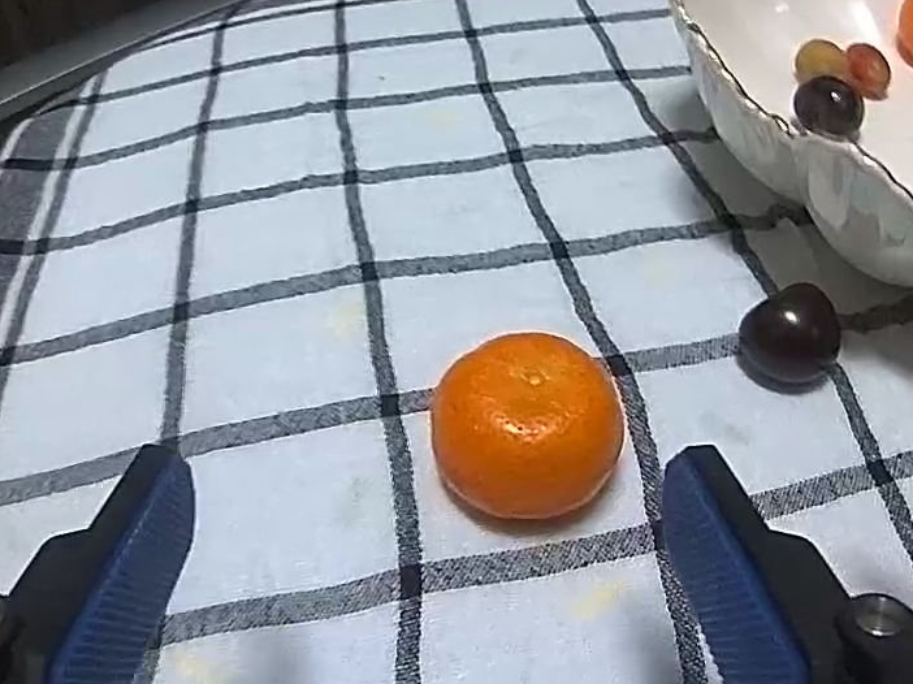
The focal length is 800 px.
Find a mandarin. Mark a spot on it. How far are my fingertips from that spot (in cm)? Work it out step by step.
Where the fingertips would meet: pixel (421, 456), depth ≈ 13.1 cm
Mandarin: pixel (526, 418), depth ≈ 16.7 cm
Forward = object depth - fingertip depth = 16.7 - 13.1 = 3.6 cm
Right of the fingertips ≈ 2.2 cm
Down from the fingertips ≈ 0.1 cm
Straight-line distance = √(forward² + right² + down²) = √(3.6² + 2.2² + 0.1²) = 4.2 cm
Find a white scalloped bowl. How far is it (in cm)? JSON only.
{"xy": [873, 189], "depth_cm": 16.8}
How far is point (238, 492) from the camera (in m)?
0.192
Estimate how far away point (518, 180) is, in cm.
28.2
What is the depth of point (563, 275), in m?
0.244
